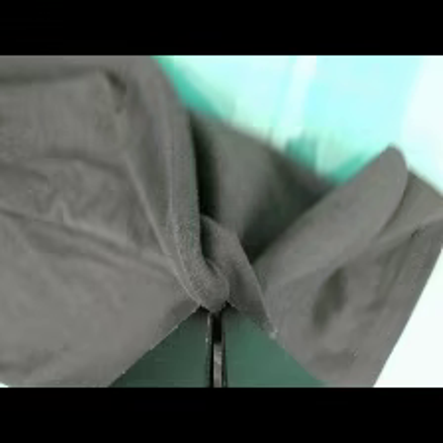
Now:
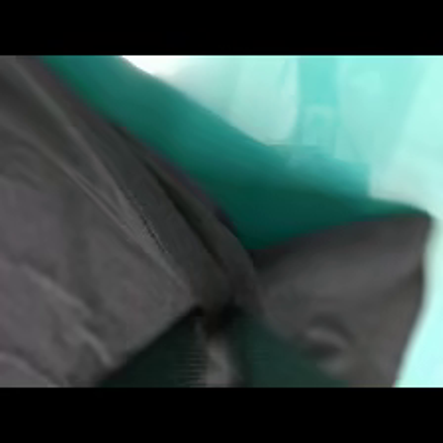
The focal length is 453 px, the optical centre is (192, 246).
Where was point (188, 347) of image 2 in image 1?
on the gripper
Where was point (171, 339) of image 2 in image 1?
on the gripper
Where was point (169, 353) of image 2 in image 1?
on the gripper
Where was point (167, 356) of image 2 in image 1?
on the gripper
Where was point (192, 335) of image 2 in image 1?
on the gripper
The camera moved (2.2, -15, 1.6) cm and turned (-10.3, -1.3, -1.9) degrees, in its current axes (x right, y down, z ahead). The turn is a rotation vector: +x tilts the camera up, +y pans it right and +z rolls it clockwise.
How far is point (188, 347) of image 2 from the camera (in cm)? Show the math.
Match in image 1: it moves with the camera, so can't triangulate
Depth by eye: about 12.7 cm
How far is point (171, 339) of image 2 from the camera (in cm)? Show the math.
Match in image 1: it moves with the camera, so can't triangulate
Depth by eye: about 13.1 cm
